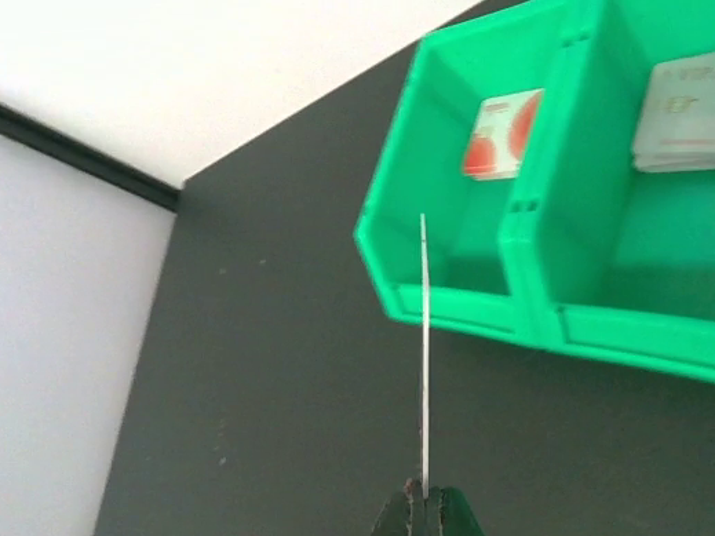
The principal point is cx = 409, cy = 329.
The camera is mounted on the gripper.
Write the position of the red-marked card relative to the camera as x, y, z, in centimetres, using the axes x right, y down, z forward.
(6.0, -13.0, 36.1)
